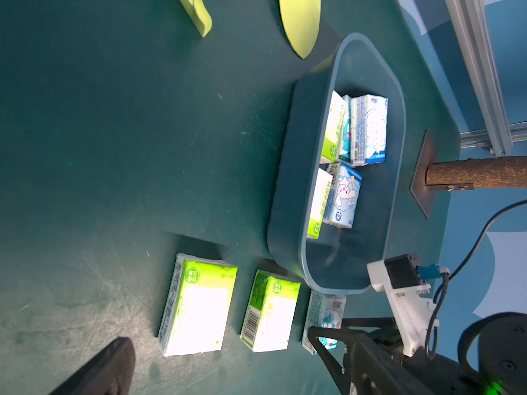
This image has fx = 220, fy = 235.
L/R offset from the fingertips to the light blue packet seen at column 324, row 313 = 104 mm to the right
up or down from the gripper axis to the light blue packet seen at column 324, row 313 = down
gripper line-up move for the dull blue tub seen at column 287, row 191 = 43 mm to the right; 4 mm up
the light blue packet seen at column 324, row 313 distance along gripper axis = 134 mm
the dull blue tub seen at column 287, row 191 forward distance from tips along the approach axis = 140 mm
